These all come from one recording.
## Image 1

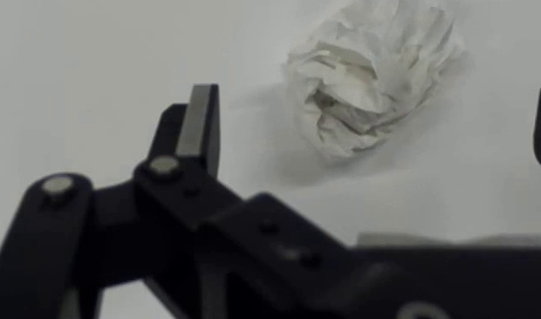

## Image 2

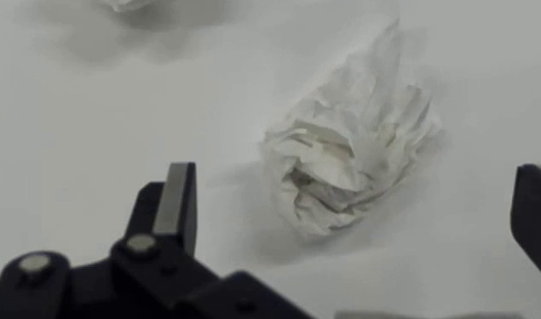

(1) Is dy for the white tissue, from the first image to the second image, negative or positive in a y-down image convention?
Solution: Positive
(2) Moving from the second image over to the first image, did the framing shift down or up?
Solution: Down
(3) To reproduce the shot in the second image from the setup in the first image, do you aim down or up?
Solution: Up
